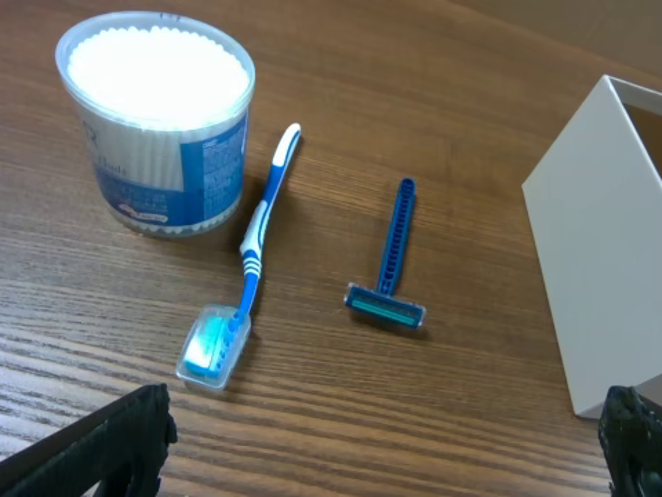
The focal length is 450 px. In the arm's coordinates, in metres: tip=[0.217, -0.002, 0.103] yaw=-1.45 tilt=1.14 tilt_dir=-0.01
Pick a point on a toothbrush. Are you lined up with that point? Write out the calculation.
Toothbrush: pixel (219, 329)
Spot straight below the gripper: below the image
Gap right in the image ≈ -0.048 m
Gap up in the image ≈ 0.064 m
Image right, in the arm's axes = (cos(yaw), sin(yaw)) = (cos(-1.45), sin(-1.45)) = (0.121, -0.993)
Image up, in the arm's axes = (-sin(yaw), cos(yaw)) = (0.993, 0.121)
Move = gap right · image right + gap up · image up = -0.048 · (0.121, -0.993) + 0.064 · (0.993, 0.121) = (0.058, 0.055) m
New position = tip + move = (0.217, -0.002) + (0.058, 0.055) = (0.275, 0.053) m
Length of the move = √(0.058² + 0.055²) = 0.080 m
Lined up (within 0.02 m)? 0.080 ≥ 0.02, so no
